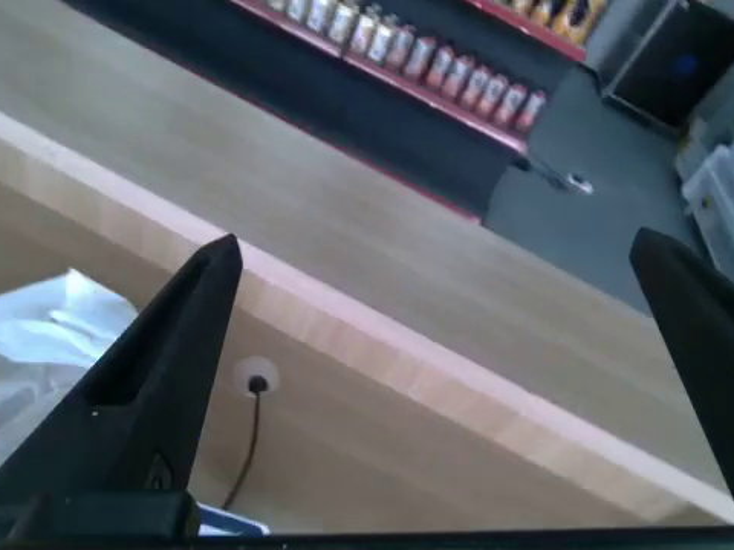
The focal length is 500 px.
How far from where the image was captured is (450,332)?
34.7cm

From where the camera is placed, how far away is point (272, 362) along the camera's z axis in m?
0.58

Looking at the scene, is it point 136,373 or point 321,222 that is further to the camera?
point 321,222

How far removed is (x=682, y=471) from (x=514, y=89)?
1483 mm

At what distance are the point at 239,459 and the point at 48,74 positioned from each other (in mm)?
379

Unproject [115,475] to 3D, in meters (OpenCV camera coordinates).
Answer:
(-0.033, 0.027, 0.067)

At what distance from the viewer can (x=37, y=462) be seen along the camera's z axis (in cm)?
6.7

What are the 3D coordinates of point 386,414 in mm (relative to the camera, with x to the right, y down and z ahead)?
(21, 161, 574)

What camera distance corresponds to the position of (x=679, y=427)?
36.4 centimetres

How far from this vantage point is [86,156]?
1.151 ft

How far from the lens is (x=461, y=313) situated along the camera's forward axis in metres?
0.36

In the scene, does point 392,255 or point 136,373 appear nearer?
point 136,373

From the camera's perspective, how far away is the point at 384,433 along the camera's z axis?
560 millimetres

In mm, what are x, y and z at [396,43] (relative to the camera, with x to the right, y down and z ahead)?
(97, -777, 1646)

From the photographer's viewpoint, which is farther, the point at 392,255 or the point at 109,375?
the point at 392,255

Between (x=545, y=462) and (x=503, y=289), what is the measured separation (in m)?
0.30

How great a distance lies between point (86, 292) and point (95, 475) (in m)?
0.41

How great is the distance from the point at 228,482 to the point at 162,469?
0.45m

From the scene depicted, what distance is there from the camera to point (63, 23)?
0.46 metres

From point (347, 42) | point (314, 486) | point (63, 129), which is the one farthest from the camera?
point (347, 42)

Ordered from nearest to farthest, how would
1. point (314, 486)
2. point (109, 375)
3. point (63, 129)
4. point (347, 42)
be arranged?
point (109, 375), point (63, 129), point (314, 486), point (347, 42)

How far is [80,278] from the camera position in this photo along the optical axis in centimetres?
42.8

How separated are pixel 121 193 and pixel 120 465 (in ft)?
1.07
